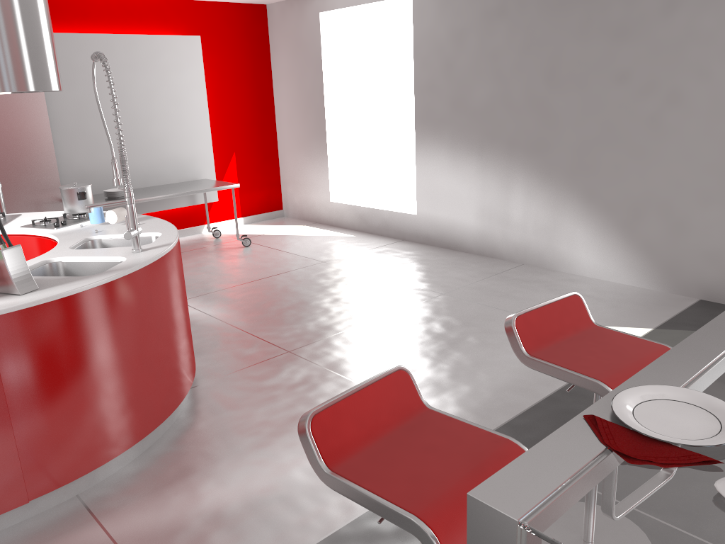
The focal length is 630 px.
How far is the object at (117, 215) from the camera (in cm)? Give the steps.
Opposite edges: (105, 215), (126, 215)
Physical span ≈ 12.5 cm
Span in pixels = 126 − 105 = 21 px
Distance = focal length × physical span ÷ span in pixels = 630 × 12.5 ÷ 21 = 375.0 cm
